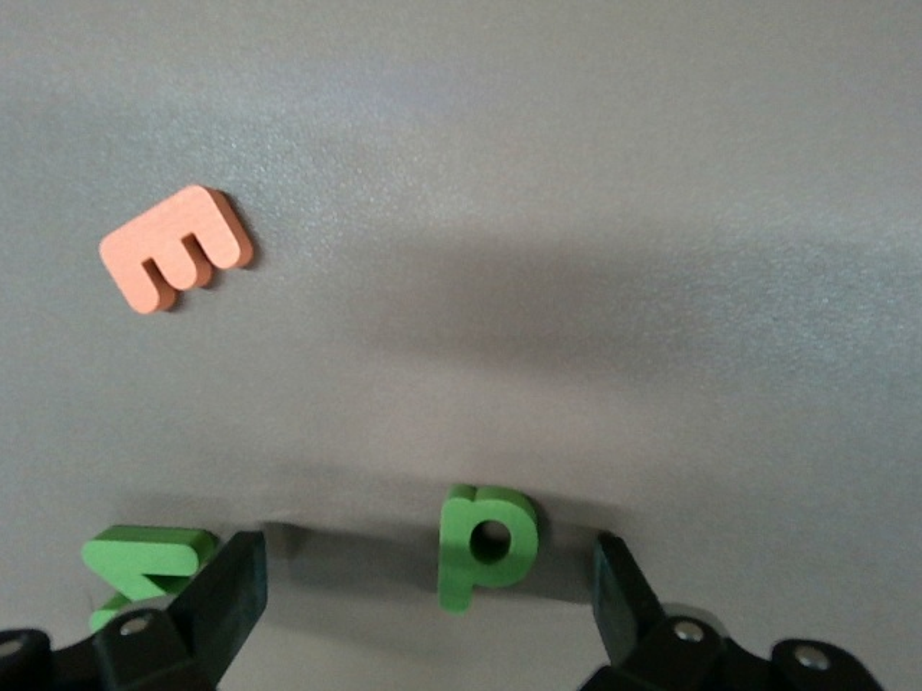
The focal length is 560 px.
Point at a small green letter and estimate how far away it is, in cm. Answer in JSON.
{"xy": [471, 560], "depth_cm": 14.0}
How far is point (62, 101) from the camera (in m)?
0.132
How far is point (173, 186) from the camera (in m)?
0.134
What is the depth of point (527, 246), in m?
0.132
